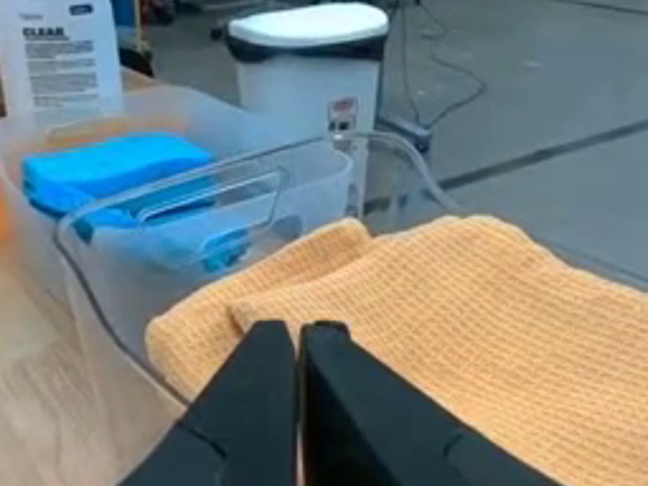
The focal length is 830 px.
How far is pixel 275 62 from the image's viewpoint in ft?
7.12

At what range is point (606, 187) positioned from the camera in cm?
284.7

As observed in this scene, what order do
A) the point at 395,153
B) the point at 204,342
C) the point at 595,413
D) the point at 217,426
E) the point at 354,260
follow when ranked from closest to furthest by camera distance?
the point at 217,426 → the point at 595,413 → the point at 204,342 → the point at 354,260 → the point at 395,153

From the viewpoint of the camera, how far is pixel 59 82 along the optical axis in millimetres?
520

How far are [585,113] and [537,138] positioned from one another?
38.6 centimetres

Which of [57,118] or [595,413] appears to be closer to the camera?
[595,413]

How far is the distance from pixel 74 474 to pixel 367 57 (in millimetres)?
2047

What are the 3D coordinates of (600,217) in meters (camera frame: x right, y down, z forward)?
(0.827, -0.080, 2.640)

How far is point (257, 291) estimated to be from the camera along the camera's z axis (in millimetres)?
295

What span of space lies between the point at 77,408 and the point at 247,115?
0.20m

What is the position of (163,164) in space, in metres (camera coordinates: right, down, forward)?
(-0.096, -0.047, 0.479)

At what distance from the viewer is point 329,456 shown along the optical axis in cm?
8.4

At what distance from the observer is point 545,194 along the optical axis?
2.79m

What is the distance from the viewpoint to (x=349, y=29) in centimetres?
222.1

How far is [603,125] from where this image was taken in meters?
3.39

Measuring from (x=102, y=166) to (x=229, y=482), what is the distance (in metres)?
0.42

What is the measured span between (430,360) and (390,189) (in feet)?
8.20

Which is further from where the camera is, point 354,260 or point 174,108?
point 174,108

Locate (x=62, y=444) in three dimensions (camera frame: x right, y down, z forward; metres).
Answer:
(-0.113, 0.086, 0.344)

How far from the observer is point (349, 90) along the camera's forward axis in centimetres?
229.5

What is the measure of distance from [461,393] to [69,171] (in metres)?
0.29

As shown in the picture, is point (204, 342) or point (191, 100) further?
point (191, 100)

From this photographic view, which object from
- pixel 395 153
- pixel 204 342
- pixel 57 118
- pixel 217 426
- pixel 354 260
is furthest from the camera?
pixel 395 153
